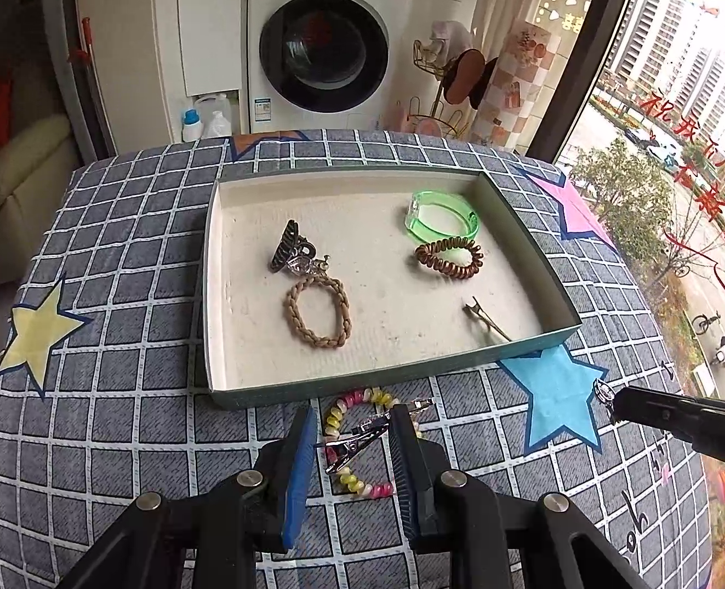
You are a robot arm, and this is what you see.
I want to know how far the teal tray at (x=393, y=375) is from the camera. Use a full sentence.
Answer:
The camera is separated from the teal tray at (x=393, y=375) by 20.9 cm.
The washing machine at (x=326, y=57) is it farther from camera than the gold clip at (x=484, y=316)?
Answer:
yes
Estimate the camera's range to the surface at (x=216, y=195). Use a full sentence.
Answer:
In camera coordinates, the surface at (x=216, y=195) has a depth of 28.4 cm.
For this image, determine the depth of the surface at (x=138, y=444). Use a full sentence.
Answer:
The camera is separated from the surface at (x=138, y=444) by 17.4 cm.
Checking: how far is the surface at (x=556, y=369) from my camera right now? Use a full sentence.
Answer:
The range from the camera to the surface at (x=556, y=369) is 25.6 cm.
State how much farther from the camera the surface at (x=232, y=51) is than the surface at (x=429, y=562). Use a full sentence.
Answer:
How much farther the surface at (x=232, y=51) is than the surface at (x=429, y=562) from the camera: 83.0 cm.
